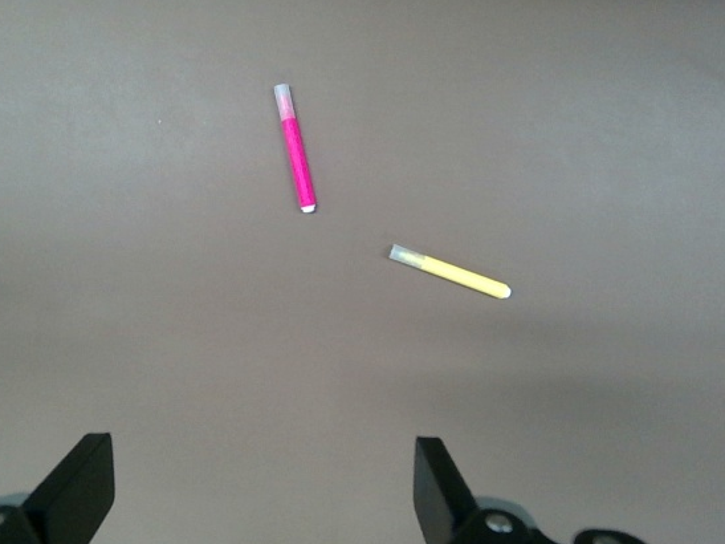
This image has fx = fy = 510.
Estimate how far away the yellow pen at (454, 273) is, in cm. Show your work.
Actual size ~ 13.2 cm
Endpoints: (391, 250), (509, 294)
Size in the image = sqrt((509 - 391)**2 + (294 - 250)**2) = 126 px
Distance = focal length * actual size / size in the image = 510 * 13.2 / 126 = 53.4 cm
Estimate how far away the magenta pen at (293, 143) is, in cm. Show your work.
Actual size ~ 13.4 cm
Endpoints: (280, 85), (310, 212)
Size in the image = sqrt((310 - 280)**2 + (212 - 85)**2) = 130 px
Distance = focal length * actual size / size in the image = 510 * 13.4 / 130 = 52.6 cm
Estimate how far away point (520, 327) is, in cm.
55.1
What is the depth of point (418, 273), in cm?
55.1
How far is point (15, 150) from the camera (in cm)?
56.2
